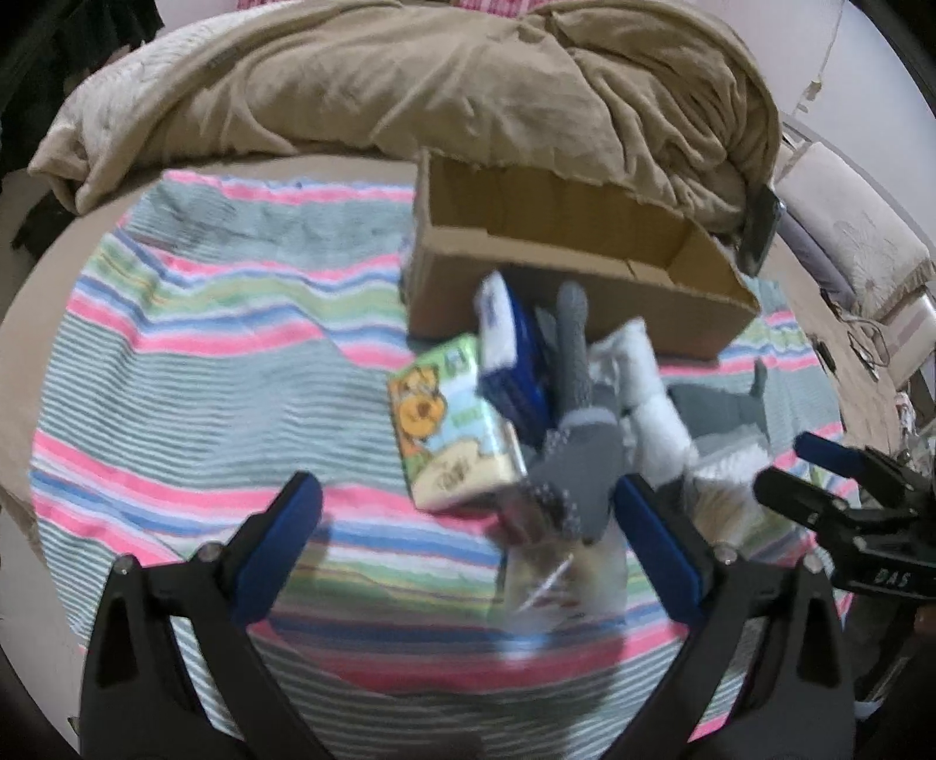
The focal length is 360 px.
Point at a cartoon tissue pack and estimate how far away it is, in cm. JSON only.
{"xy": [450, 426], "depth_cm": 14.2}
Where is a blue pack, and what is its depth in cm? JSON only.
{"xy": [512, 356], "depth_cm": 12.8}
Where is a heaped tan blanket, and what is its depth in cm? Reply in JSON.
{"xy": [409, 75], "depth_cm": 30.7}
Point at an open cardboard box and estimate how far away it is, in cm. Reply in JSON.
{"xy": [561, 268], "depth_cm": 15.8}
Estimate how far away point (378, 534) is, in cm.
13.1
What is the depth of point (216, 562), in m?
0.060
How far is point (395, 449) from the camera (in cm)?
16.0
